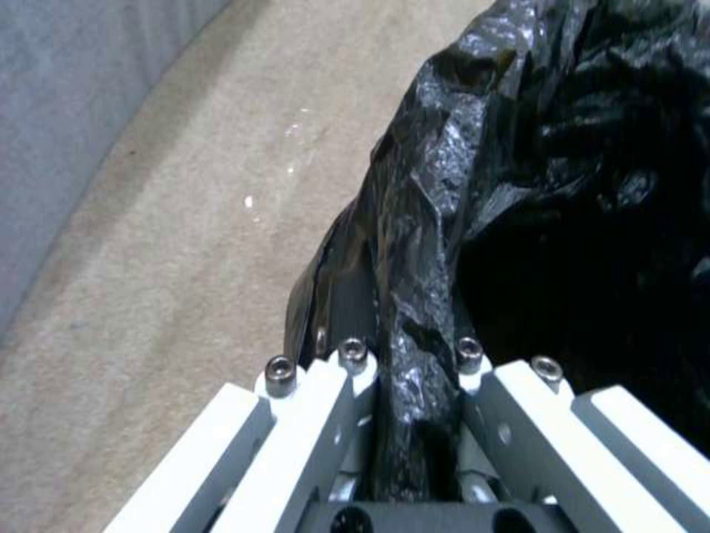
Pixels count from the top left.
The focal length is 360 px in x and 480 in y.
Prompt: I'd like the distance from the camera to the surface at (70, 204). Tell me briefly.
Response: Roughly 14.5 inches from the viewpoint.

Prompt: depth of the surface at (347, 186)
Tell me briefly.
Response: Close to 17.9 inches.

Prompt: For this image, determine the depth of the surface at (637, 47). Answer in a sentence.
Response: That's 6.0 inches.

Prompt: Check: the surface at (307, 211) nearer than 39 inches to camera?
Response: yep

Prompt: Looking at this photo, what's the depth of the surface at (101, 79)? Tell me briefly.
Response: Roughly 14.3 inches.

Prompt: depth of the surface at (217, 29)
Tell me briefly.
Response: 19.9 inches, roughly.

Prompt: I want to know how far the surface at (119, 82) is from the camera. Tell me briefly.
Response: Roughly 15.3 inches from the viewpoint.

